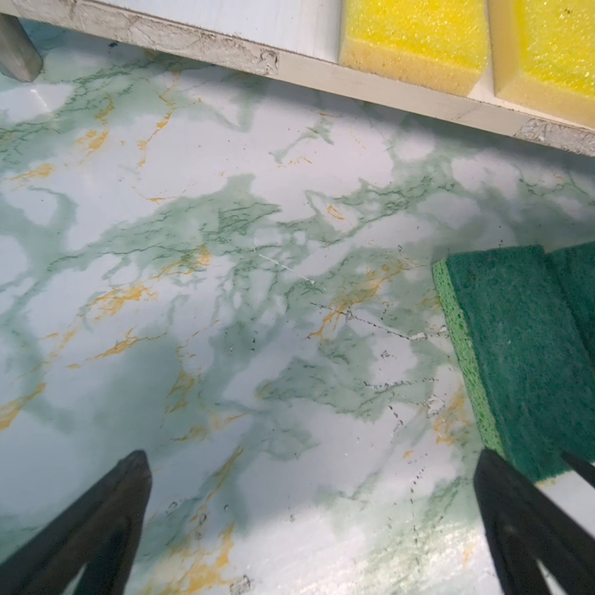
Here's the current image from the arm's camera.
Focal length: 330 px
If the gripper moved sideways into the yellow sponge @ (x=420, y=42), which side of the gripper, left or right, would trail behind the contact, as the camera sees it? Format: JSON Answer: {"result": "left"}
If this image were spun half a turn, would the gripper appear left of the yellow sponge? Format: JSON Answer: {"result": "no"}
